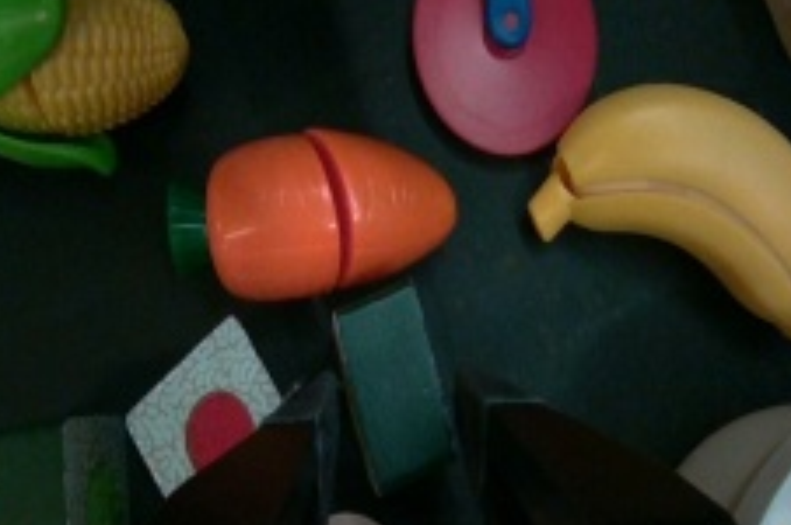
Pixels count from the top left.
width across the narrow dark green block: 2 cm
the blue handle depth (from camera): 16 cm
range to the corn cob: 13 cm
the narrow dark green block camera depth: 13 cm
